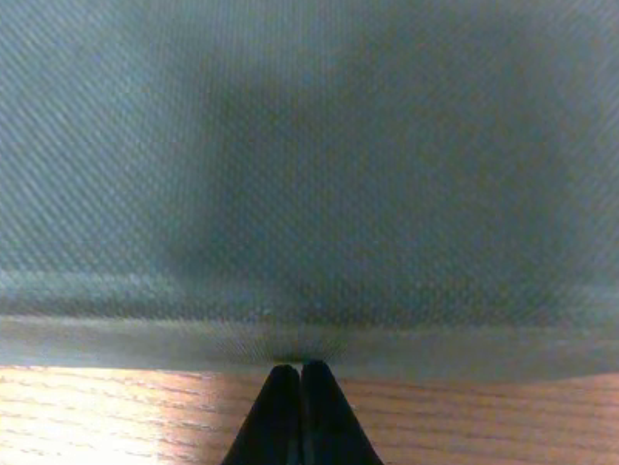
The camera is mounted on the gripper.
Along the viewing direction, how far away is the surface at 301,391?
83 millimetres

By what amount is the surface at 229,430 deeper than the surface at 479,90?
59 millimetres

checking depth order, the surface at 107,326 or the surface at 542,400 nearer the camera?
The surface at 107,326

Depth reading at the surface at 392,135?
65 millimetres

how far away is the surface at 162,56 from the camera in this shot
67 millimetres

